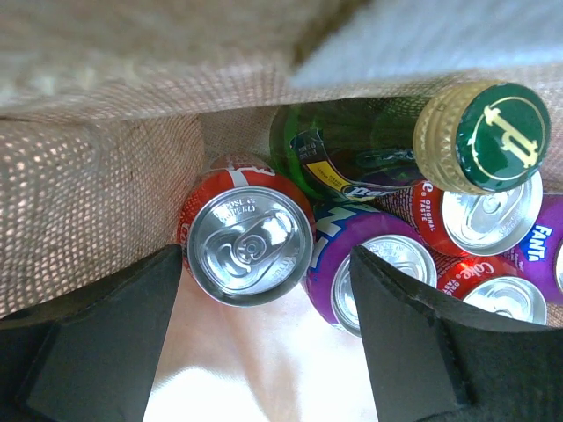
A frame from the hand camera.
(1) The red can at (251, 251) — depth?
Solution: 14.7 cm
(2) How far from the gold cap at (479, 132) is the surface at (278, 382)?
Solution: 21.9 cm
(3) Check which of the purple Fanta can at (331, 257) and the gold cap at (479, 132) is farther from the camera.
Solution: the purple Fanta can
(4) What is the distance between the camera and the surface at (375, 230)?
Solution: 16.1 cm
